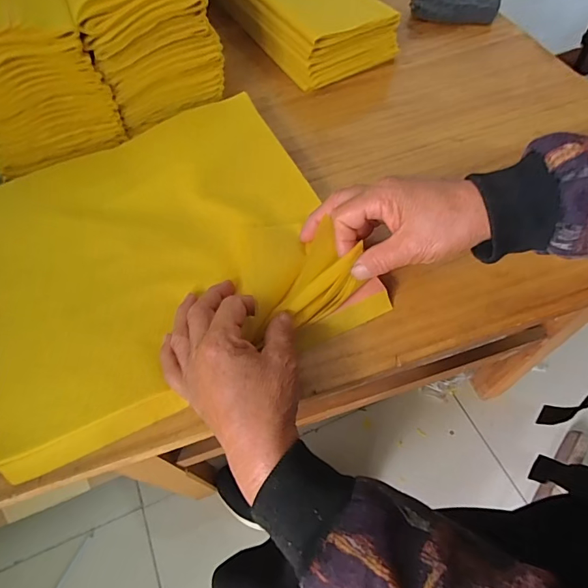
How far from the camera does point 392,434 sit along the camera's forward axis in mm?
744

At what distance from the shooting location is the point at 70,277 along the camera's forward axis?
35.2 centimetres

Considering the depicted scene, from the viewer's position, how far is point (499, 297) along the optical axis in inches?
13.73

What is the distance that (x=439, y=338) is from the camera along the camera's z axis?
1.091ft

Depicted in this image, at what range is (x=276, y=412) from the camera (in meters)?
0.247

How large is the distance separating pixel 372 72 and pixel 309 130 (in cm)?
12.5

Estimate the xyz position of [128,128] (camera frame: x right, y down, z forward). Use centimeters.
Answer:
(-18.7, -18.6, 46.4)

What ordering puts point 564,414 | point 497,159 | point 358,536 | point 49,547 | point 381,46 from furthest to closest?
point 49,547, point 564,414, point 381,46, point 497,159, point 358,536

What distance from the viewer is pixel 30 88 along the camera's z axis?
39.0 cm

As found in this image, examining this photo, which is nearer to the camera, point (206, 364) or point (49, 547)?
point (206, 364)

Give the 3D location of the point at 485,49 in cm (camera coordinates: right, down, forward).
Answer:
(24.0, -30.6, 54.1)

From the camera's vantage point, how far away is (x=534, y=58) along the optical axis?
525mm

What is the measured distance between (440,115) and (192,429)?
426 mm

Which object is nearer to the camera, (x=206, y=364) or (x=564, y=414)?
(x=206, y=364)

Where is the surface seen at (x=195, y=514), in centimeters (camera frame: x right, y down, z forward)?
(-17.5, 39.3, 70.7)

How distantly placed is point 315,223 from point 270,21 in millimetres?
321

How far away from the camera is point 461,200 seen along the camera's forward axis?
0.283 meters

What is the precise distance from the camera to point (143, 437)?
30.0cm

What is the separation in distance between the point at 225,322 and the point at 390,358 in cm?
13.5

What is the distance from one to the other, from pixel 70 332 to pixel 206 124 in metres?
0.266

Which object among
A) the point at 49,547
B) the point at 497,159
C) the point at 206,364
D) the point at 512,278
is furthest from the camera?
the point at 49,547

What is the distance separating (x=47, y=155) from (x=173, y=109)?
14.6cm

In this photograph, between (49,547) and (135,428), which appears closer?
(135,428)
